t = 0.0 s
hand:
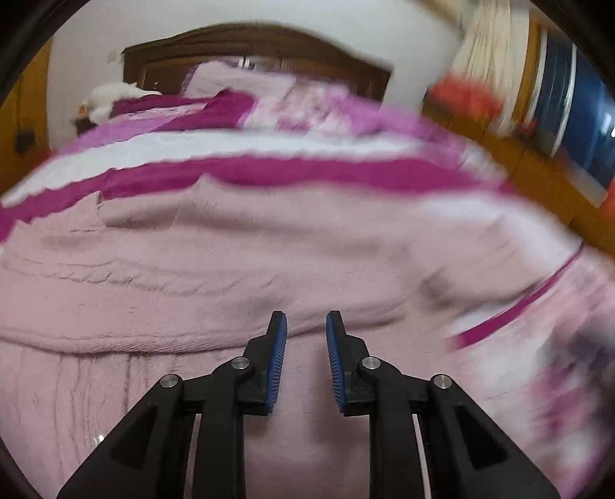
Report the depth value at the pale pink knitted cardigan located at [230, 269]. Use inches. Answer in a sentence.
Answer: I'd say 6.2 inches.
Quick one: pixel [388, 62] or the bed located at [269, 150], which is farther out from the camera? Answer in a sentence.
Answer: My answer is pixel [388, 62].
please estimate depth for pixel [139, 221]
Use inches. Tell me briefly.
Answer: 6.7 inches from the camera.
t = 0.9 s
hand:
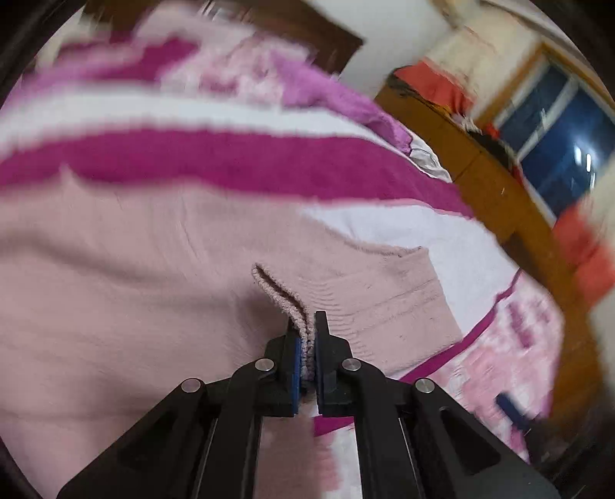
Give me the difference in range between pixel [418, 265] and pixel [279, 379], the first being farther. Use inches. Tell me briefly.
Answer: by 6.2 inches
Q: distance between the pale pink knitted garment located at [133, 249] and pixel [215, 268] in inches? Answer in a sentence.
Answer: They're about 2.3 inches apart.
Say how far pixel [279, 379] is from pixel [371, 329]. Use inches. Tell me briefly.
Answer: Roughly 4.3 inches.
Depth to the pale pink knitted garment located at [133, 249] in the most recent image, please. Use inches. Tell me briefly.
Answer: Looks like 4.7 inches.
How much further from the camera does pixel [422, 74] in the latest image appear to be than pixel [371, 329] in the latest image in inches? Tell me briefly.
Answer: 46.8 inches farther.
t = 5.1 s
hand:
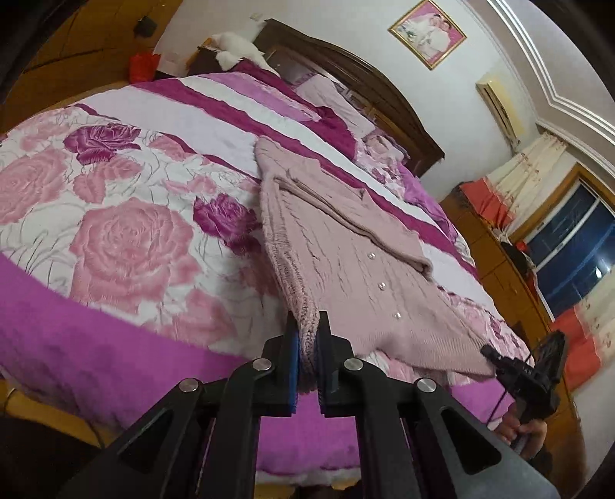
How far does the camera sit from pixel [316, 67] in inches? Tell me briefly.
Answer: Maybe 55.3 inches.
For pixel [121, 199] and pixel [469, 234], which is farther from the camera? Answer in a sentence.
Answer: Pixel [469, 234] is farther.
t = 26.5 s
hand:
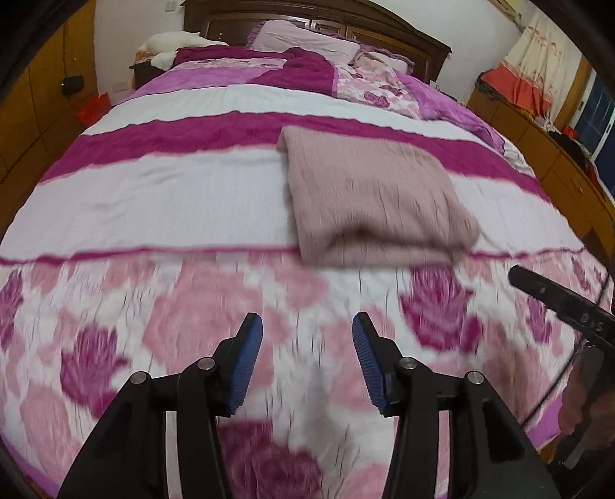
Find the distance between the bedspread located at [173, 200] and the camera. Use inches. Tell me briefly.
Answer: Approximately 9.9 inches.
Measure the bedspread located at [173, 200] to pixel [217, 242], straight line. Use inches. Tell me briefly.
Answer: roughly 3.9 inches
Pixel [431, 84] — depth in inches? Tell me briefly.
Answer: 52.3 inches.
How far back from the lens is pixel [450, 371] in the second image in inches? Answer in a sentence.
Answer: That's 6.9 inches.
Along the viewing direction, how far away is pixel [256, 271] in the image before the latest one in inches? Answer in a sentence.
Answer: It's roughly 8.7 inches from the lens.
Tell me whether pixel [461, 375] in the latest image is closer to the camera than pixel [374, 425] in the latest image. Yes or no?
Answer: no
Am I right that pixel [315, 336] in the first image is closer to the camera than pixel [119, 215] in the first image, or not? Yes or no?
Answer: yes
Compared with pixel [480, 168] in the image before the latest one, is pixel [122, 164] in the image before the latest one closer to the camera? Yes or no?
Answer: yes
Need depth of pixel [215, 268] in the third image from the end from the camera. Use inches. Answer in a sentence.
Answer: The camera is 5.6 inches from pixel [215, 268] in the third image from the end.
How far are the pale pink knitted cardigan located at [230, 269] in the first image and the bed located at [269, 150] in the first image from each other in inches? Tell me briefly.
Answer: Straight line: 11.8 inches.
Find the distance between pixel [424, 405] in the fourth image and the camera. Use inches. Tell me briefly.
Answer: Looks like 2.1 inches.
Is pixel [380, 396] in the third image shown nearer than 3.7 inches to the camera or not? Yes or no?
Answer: yes
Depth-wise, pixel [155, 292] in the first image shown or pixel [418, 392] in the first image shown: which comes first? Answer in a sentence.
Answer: Pixel [418, 392] in the first image shown is nearer the lens.
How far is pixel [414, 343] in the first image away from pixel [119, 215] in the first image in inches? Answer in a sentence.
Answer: I get 10.4 inches.
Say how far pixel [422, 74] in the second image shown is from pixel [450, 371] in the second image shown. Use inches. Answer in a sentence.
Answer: My estimate is 86.2 inches.
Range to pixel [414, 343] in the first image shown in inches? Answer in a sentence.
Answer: I'd estimate 5.3 inches.
